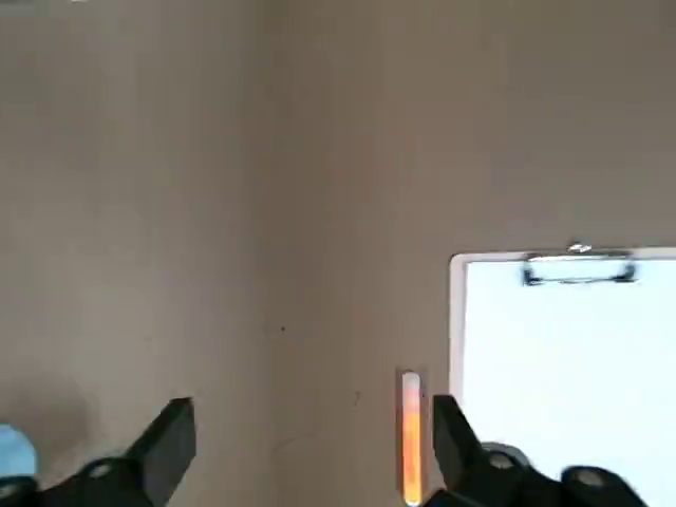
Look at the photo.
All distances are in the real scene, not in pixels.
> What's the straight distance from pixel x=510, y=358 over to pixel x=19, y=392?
about 483 millimeters
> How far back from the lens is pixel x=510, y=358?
about 383 millimeters
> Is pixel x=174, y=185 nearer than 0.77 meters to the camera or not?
yes
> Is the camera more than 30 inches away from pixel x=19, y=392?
no
